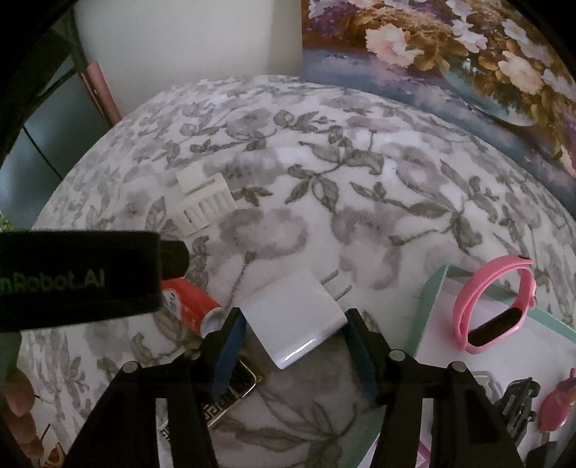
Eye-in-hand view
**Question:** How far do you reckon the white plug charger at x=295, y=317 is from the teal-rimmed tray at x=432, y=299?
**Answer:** 7.3 centimetres.

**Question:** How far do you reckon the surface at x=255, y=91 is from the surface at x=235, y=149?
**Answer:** 18.8 centimetres.

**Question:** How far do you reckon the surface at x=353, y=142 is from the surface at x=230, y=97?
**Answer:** 25.5 centimetres.

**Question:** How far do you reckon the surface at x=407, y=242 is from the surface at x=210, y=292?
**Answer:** 14.1 centimetres.

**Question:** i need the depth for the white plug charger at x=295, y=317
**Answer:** 10.4 centimetres.

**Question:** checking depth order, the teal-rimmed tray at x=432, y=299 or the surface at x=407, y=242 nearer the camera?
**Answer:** The teal-rimmed tray at x=432, y=299.

